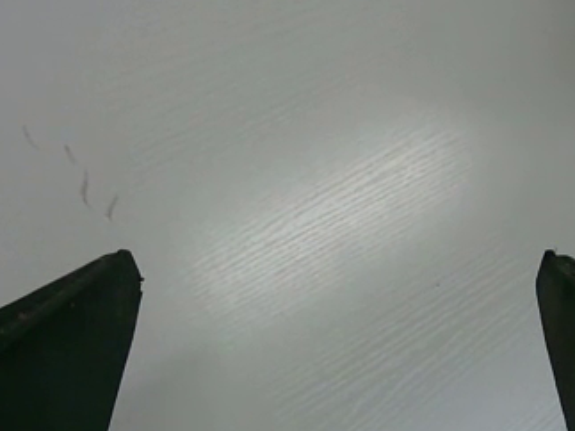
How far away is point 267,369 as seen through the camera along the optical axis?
393 millimetres

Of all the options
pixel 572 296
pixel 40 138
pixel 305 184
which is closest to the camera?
pixel 572 296

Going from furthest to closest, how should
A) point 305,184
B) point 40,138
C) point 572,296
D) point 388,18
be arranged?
point 388,18
point 305,184
point 40,138
point 572,296

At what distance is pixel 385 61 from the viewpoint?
44.2 centimetres

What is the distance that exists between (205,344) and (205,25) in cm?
18.4

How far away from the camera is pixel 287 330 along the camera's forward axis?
39.9 centimetres

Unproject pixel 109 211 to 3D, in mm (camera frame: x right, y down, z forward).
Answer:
(-94, -3, 387)

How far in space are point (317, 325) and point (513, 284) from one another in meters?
0.133

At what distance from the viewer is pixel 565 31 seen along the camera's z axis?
481 millimetres

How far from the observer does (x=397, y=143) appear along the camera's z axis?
0.434m

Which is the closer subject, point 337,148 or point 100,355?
point 100,355

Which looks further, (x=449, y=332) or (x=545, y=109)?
(x=545, y=109)

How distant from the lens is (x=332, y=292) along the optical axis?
40.8 centimetres

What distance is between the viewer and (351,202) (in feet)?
1.379

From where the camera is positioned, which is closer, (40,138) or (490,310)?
(40,138)

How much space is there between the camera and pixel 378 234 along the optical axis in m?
0.421

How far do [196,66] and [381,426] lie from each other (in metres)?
0.234

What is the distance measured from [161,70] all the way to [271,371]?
0.181 meters

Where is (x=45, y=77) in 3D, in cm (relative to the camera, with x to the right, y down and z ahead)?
(-13.0, -7.5, 39.0)

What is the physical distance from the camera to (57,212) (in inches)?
14.97

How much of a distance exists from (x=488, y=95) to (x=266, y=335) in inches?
8.53

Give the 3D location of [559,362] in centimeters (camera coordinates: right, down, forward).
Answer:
(5.2, 2.8, 12.9)

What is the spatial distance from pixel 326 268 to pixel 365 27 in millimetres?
157
